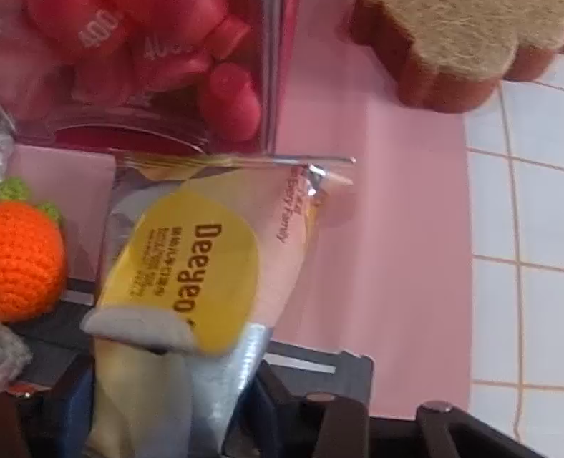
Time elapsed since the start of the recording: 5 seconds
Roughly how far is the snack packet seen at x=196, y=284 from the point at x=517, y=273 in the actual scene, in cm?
13.4
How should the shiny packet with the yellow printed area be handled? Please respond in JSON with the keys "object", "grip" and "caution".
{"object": "shiny packet with a yellow printed area", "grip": "Hold it gently but securely from both sides.", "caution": "Avoid squeezing hard, as the flexible packaging may crumple or burst."}
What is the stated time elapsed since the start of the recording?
The stated time elapsed since the start of the recording is 5 seconds.
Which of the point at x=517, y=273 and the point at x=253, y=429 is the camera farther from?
point at x=517, y=273
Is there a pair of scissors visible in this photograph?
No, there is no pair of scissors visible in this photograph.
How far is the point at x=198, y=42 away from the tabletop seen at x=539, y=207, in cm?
15.3
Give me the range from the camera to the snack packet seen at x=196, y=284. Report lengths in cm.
12.7
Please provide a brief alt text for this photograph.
A robotic gripper is positioned at a shiny printed packet, with a crocheted orange item and a clear container of red objects nearby.
